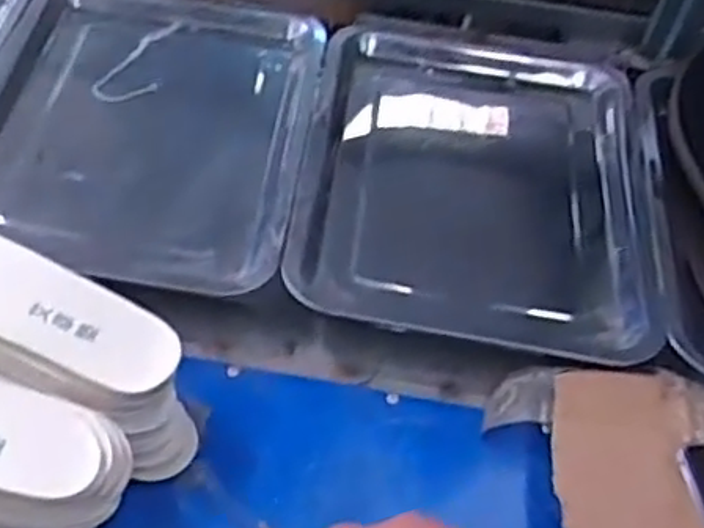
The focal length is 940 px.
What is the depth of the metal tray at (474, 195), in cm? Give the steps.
Edge pixels: (292, 207), (659, 275)
Actual size ≈ 30.4 cm
Size in pixels = √((659 − 292)² + (275 − 207)²) = 373 px
Depth = focal length × actual size ÷ size in pixels = 940 × 30.4 ÷ 373 = 76.6 cm
